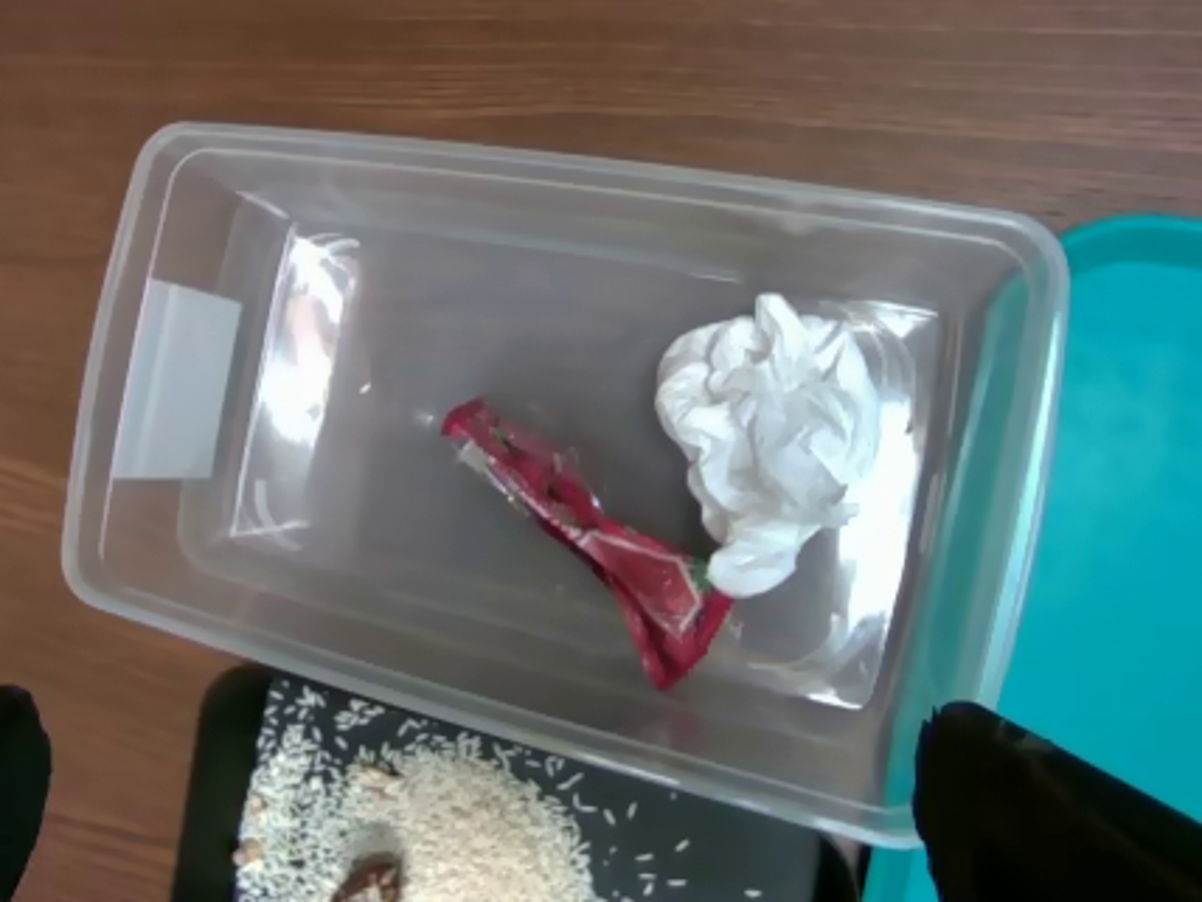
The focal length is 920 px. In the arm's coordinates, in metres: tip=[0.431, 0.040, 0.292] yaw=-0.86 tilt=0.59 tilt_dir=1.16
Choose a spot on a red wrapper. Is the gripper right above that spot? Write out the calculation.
Red wrapper: at (672, 611)
Spot straight below the gripper: (674, 551)
Offset right in the image ≈ -0.001 m
Offset up in the image ≈ -0.023 m
Image right, in the arm's axes = (cos(yaw), sin(yaw)) = (cos(-0.86), sin(-0.86)) = (0.652, -0.758)
Image up, in the arm's axes = (-sin(yaw), cos(yaw)) = (0.758, 0.652)
Move = offset right × image right + offset up × image up = -0.001 × (0.652, -0.758) + (-0.023) × (0.758, 0.652) = (-0.018, -0.014) m
Goal = tip + move = (0.431, 0.040) + (-0.018, -0.014) = (0.413, 0.026) m
Distance to move = √((-0.018)² + (-0.014)²) = 0.023 m
Lined up (within 0.02 m)? 0.023 ≥ 0.02, so no
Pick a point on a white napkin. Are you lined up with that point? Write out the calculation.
White napkin: at (768, 386)
Spot straight below the gripper: (674, 551)
Offset right in the image ≈ 0.034 m
Offset up in the image ≈ 0.061 m
Image right, in the arm's axes = (cos(yaw), sin(yaw)) = (cos(-0.86), sin(-0.86)) = (0.652, -0.758)
Image up, in the arm's axes = (-sin(yaw), cos(yaw)) = (0.758, 0.652)
Move = offset right × image right + offset up × image up = 0.034 × (0.652, -0.758) + 0.061 × (0.758, 0.652) = (0.068, 0.014) m
Goal = tip + move = (0.431, 0.040) + (0.068, 0.014) = (0.499, 0.054) m
Distance to move = √(0.068² + 0.014²) = 0.069 m
Lined up (within 0.02 m)? 0.069 ≥ 0.02, so no
